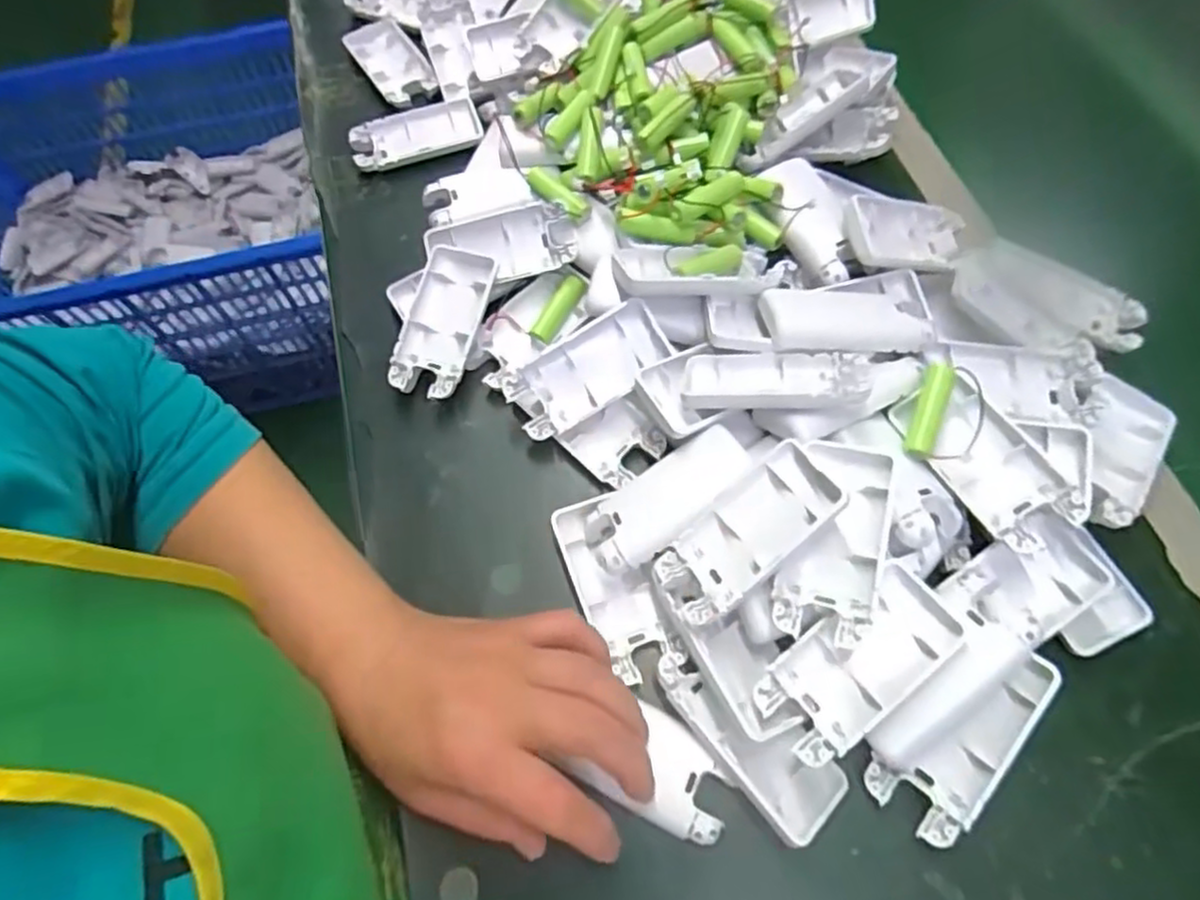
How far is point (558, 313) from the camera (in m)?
0.456
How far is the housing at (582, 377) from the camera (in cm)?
42.2
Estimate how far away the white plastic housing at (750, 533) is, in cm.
35.0
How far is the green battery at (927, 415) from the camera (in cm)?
37.7
